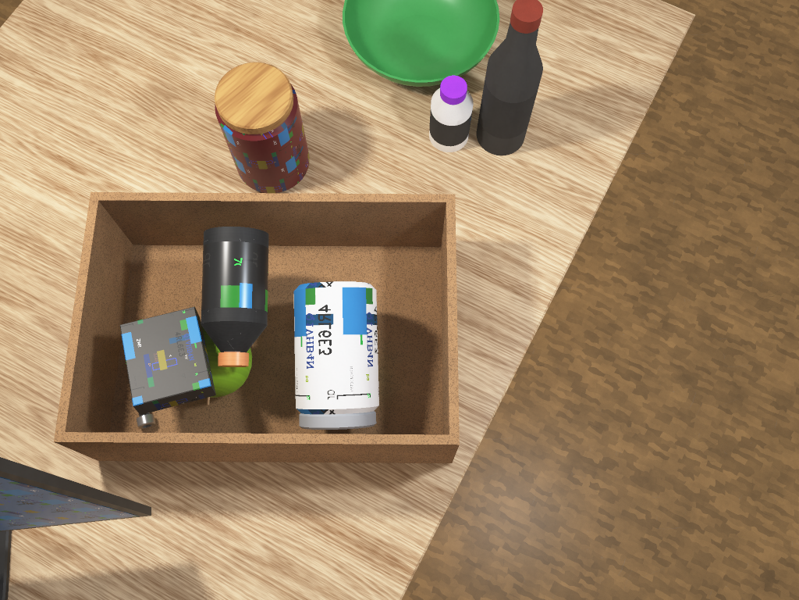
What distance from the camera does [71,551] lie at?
848mm

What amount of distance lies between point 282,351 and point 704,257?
1131 millimetres

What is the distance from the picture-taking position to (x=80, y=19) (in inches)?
42.13

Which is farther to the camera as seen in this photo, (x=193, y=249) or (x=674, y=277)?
(x=674, y=277)

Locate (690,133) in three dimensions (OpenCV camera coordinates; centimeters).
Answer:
(64.9, -37.0, 182.6)

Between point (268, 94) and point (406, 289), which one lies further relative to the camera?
point (406, 289)

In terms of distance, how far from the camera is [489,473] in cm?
157.8

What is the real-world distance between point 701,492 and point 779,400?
0.25 m

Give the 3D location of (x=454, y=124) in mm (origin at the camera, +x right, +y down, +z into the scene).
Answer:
(63, -202, 944)

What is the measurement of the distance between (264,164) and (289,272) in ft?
0.41

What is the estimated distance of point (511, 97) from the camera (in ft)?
2.90

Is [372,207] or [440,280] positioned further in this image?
[440,280]

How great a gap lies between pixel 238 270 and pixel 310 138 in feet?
0.90

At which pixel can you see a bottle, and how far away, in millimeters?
(511,83), 865 millimeters

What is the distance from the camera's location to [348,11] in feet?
3.35

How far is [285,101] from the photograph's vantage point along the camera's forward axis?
0.86 metres

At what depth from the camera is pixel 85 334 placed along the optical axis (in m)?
0.82

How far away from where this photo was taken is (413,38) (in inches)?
41.51
